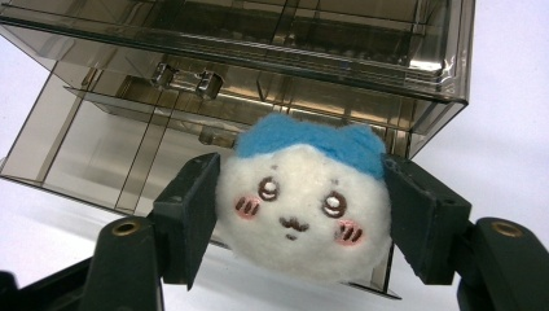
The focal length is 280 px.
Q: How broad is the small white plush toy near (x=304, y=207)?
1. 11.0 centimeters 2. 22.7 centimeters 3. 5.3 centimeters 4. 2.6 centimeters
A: 3
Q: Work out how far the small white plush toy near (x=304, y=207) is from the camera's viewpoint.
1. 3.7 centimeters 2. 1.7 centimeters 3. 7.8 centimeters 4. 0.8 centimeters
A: 3
